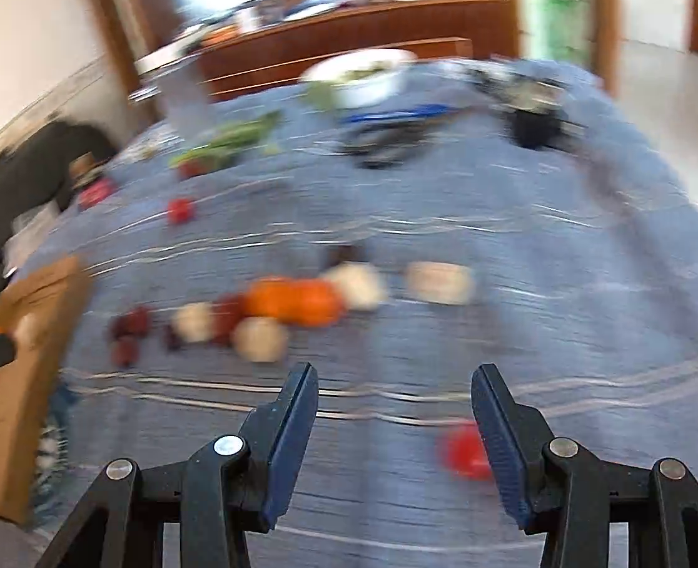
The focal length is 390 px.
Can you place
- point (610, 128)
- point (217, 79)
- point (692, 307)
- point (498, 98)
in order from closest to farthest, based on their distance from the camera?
point (692, 307) < point (610, 128) < point (498, 98) < point (217, 79)

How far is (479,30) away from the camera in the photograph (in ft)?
2.446

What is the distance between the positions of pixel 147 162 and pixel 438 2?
0.730 meters

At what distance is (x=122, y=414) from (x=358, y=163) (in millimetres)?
334

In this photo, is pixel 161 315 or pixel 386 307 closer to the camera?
pixel 386 307

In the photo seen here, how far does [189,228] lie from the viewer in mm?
396

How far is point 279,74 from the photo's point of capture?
96.8 centimetres

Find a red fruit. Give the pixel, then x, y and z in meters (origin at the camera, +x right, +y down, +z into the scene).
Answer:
(464, 451), at (0.054, 0.082, 0.168)

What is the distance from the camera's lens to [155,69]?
1082 millimetres

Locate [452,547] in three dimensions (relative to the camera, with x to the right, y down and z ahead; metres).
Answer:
(0.046, 0.129, 0.150)

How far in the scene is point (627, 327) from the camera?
0.632 feet

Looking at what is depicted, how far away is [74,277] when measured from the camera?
0.354 meters

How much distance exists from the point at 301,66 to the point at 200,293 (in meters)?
0.858

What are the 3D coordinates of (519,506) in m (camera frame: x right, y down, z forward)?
(0.033, 0.046, 0.063)

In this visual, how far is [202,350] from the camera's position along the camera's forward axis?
0.277 metres

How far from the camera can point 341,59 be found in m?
0.535

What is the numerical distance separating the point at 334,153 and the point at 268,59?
753 millimetres

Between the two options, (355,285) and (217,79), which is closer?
(355,285)
